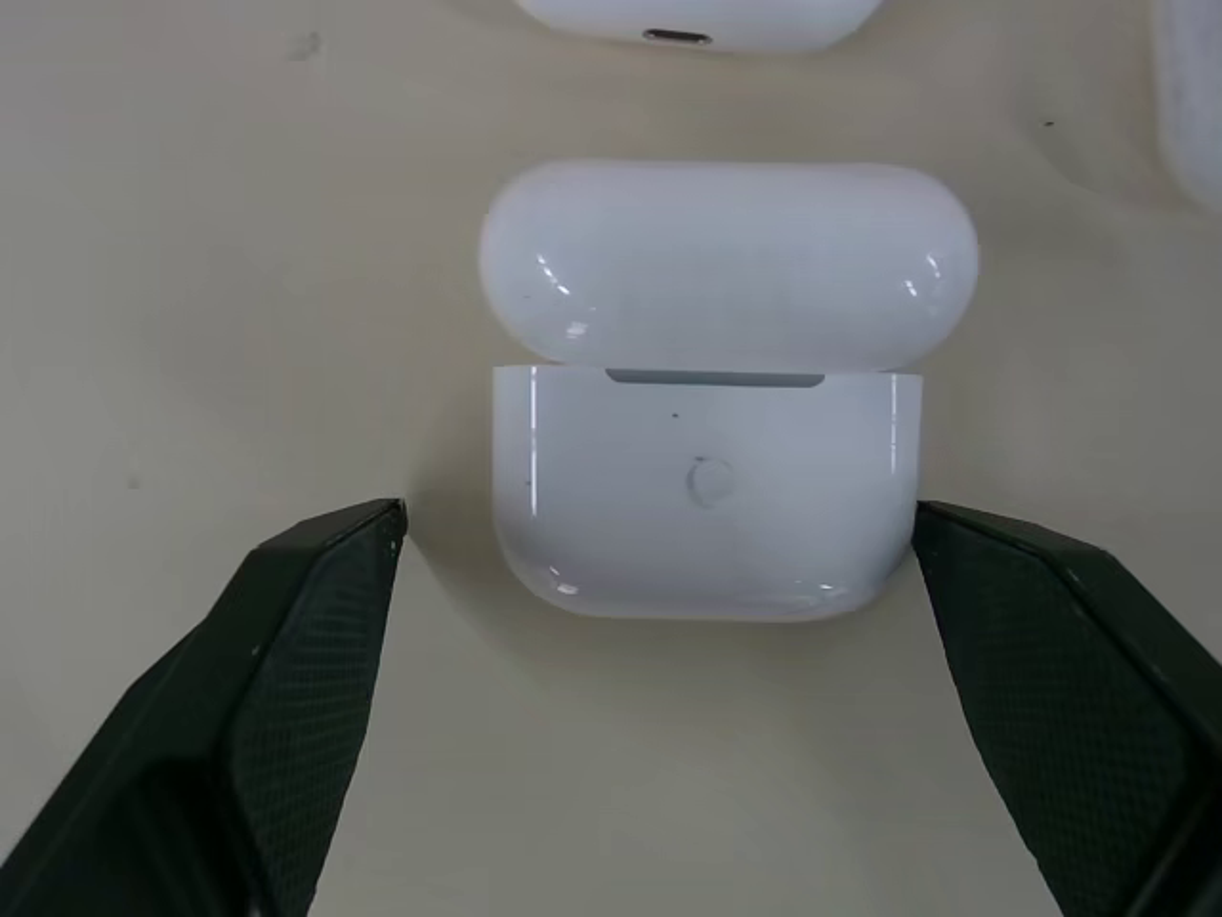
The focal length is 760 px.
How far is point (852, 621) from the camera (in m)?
0.09
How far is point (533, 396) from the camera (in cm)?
8.5
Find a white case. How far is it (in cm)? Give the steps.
Location: (707, 488)
Endpoints: (723, 618), (730, 165)
Span in pixels = √((730 − 723)² + (618 − 165)²) = 453 px
True span ≈ 5.0 cm
Distance from the camera = focal length × true span ÷ span in pixels = 760 × 5.0 ÷ 453 = 8.4 cm
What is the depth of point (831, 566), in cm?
8.6
